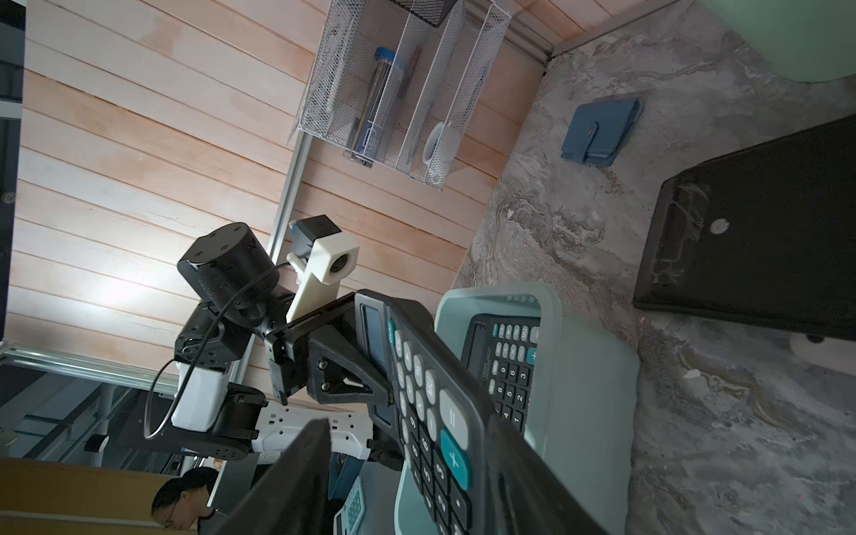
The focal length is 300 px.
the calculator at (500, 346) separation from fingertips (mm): 294
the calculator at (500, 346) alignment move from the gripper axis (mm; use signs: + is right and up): 107, -159
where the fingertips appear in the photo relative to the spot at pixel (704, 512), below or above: above
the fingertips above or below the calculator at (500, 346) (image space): below
